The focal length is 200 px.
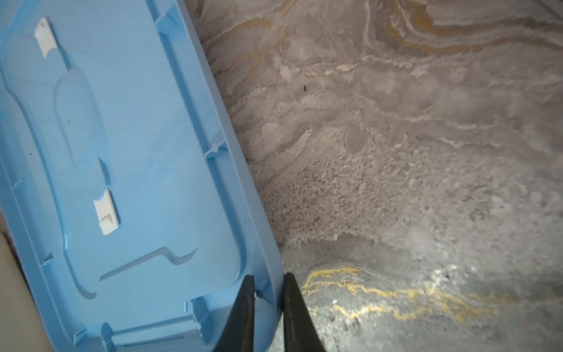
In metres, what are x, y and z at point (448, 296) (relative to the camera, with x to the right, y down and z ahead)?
(0.089, 0.057, 0.096)

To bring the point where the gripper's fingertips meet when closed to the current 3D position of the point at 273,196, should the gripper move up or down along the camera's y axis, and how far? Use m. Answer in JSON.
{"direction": "up", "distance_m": 0.037}

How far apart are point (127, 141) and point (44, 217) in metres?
0.12

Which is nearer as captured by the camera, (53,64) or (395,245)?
(395,245)

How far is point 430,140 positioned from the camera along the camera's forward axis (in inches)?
3.66

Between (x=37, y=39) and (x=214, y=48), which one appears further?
(x=37, y=39)

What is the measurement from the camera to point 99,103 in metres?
0.13

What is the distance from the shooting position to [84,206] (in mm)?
148

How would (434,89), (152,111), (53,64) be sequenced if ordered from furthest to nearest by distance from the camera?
1. (53,64)
2. (152,111)
3. (434,89)

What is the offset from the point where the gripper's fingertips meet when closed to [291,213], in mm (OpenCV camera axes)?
(15, -28, 22)

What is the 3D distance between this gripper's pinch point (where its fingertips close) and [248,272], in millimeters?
13

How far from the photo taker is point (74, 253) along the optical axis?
159mm

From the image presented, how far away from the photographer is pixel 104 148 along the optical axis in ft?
0.44

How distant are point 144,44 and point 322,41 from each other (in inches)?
4.01

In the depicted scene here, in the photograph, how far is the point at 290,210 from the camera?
11.6 centimetres

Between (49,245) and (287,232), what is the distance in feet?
0.67

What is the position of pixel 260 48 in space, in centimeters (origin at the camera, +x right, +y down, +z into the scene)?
(-0.4, -6.8, 11.4)

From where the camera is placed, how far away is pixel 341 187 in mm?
107

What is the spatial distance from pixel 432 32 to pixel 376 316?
0.14 meters

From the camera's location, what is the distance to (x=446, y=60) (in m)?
0.09

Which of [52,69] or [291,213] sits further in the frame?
[52,69]

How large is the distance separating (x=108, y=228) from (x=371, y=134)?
0.586 feet

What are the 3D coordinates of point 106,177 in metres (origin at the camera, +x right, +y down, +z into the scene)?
(-0.111, 0.003, 0.136)

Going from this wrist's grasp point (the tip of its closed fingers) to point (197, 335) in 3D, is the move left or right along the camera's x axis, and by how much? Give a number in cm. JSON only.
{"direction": "left", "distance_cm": 4.0}

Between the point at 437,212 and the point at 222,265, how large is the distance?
0.11 m

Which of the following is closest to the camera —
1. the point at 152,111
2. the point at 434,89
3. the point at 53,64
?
the point at 434,89

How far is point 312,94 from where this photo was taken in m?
0.11
